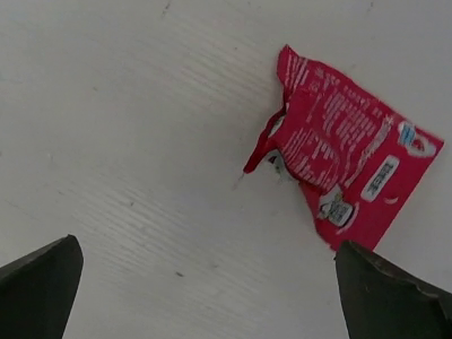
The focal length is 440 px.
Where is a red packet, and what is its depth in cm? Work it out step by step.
Pixel: (348, 153)
Edges: (271, 117), (403, 205)
Apparent size = sqrt((403 - 271)^2 + (205 - 117)^2) = 159 px
Actual size ≈ 8.7 cm
Distance from the camera = focal length * actual size / apparent size = 440 * 8.7 / 159 = 24.1 cm
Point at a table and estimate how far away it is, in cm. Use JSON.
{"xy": [34, 90], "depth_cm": 24.6}
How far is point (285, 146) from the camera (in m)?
0.22
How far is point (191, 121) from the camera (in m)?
0.25
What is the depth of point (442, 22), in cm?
23.6
